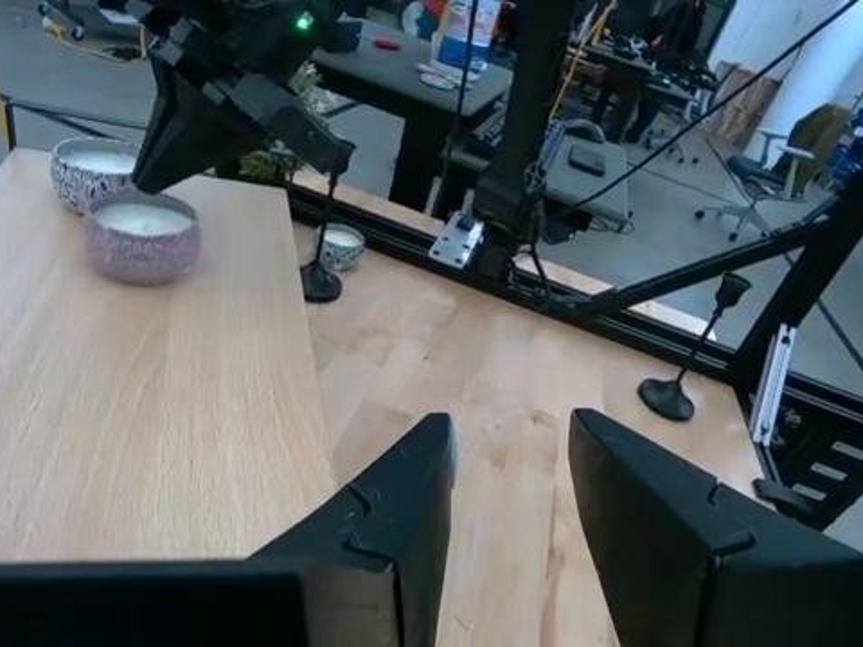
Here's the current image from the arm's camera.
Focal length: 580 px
distance, fingertips to the patterned candle bowl at 142,227: 0.302 metres
